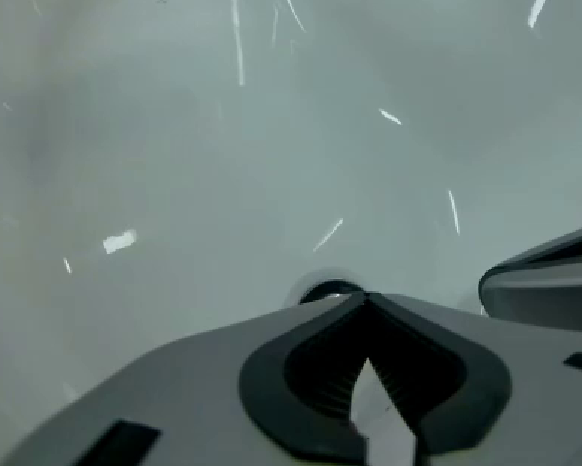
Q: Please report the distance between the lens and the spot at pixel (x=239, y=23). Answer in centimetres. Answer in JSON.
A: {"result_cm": 25}
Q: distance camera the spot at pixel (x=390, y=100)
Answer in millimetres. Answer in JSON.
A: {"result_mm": 218}
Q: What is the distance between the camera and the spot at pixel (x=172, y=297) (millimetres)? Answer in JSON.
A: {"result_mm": 172}
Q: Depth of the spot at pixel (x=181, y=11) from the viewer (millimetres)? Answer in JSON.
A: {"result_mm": 244}
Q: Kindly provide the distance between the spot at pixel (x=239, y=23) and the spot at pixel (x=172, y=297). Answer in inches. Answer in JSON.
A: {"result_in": 14}
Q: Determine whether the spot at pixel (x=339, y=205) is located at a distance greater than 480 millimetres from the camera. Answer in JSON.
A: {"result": false}
